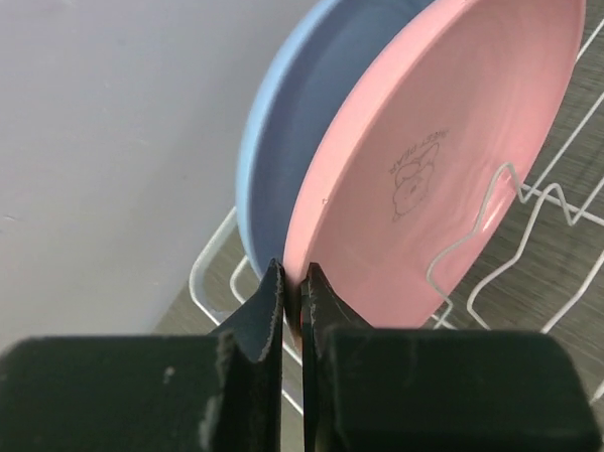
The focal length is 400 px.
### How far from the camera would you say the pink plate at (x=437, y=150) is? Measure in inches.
6.8 inches

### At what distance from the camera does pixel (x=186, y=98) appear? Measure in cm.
33.8 centimeters

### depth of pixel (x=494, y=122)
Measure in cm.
18.7 centimeters

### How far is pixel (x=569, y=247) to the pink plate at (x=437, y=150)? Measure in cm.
16.0 centimeters

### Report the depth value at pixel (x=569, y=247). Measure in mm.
265 millimeters

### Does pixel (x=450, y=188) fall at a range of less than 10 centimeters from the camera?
No

